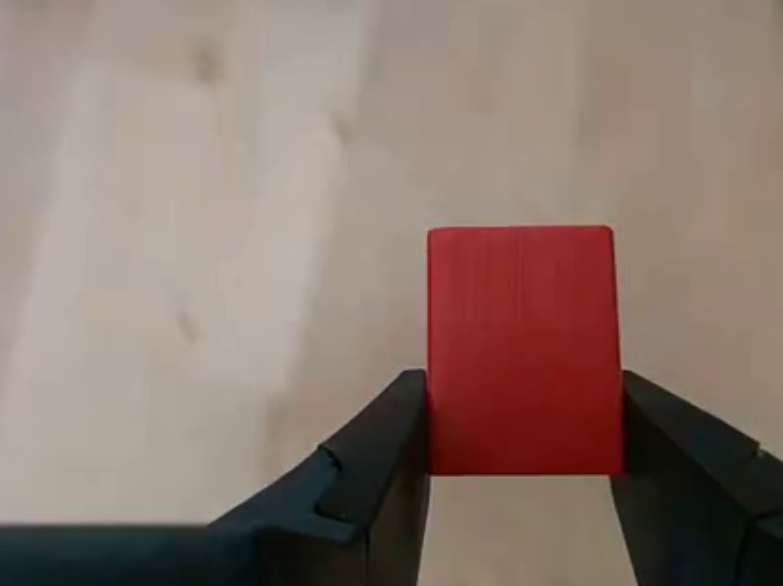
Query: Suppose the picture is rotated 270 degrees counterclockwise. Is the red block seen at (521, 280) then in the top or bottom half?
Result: bottom
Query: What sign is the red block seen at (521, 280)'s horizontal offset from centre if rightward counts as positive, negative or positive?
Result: positive
